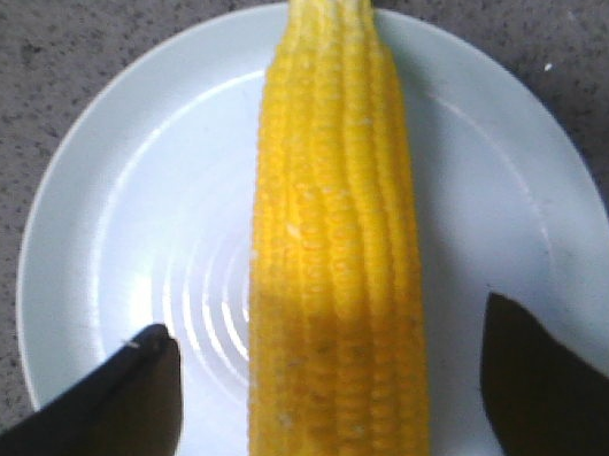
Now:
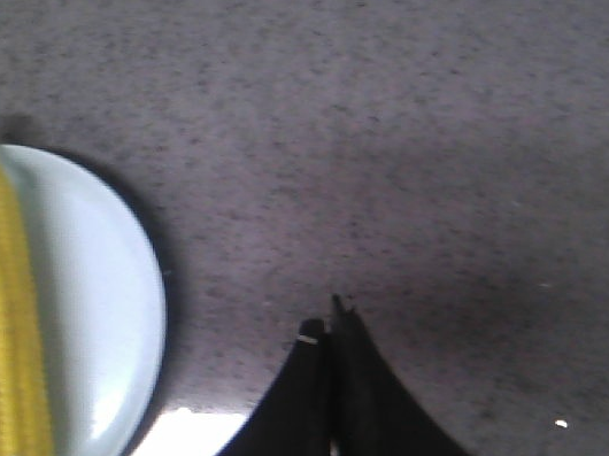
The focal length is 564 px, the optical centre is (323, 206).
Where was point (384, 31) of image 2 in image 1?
out of view
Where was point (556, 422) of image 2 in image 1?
out of view
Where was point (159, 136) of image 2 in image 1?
[593, 30]
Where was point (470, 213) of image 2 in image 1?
out of view
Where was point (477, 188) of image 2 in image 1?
out of view
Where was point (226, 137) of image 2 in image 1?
out of view
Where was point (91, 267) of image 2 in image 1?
[472, 226]
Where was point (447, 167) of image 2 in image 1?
out of view
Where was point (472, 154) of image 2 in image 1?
out of view
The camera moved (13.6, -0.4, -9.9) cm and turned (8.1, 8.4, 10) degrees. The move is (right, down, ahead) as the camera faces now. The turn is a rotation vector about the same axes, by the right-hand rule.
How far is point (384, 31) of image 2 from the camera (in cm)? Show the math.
Same point in image 1: out of view, so can't triangulate
Estimated depth ≈ 31.1 cm
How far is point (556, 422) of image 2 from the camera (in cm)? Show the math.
Same point in image 1: out of view, so can't triangulate
Estimated depth ≈ 27.0 cm
